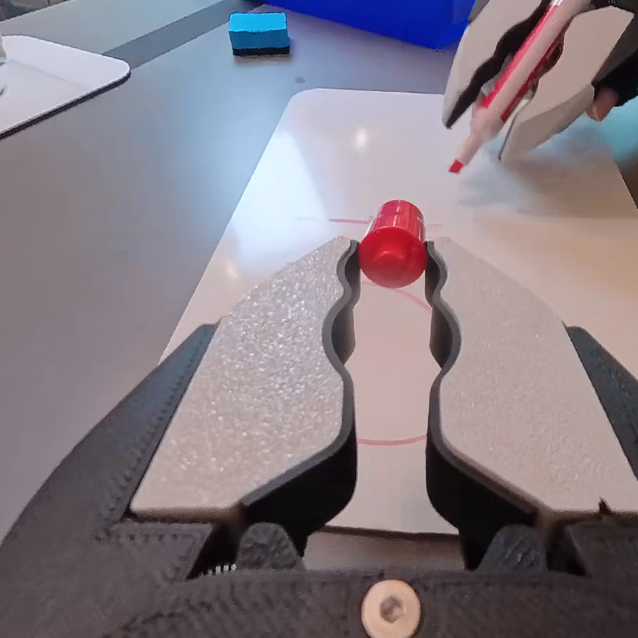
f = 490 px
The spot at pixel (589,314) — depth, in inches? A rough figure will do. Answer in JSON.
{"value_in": 8}
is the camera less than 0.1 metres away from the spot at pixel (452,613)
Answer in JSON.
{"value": true}
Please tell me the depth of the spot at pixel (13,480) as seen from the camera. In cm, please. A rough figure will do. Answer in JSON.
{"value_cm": 19}
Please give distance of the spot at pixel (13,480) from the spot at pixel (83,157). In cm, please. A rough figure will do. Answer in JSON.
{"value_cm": 22}
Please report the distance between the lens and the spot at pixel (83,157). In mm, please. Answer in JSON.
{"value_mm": 332}
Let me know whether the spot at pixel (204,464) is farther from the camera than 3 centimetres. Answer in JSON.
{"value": true}
